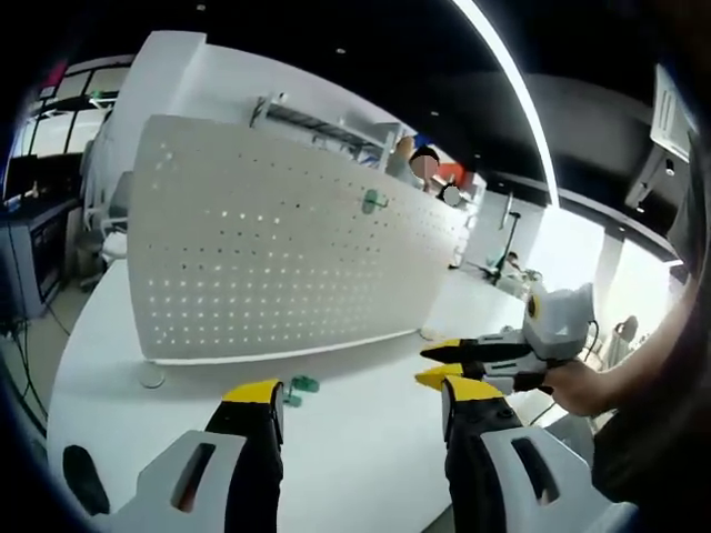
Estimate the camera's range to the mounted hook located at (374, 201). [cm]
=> 40.4 cm
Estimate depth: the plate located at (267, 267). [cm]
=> 33.6 cm
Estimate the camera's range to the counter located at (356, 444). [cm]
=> 27.6 cm
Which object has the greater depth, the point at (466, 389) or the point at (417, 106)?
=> the point at (417, 106)
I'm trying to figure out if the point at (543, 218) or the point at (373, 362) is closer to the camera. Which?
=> the point at (373, 362)
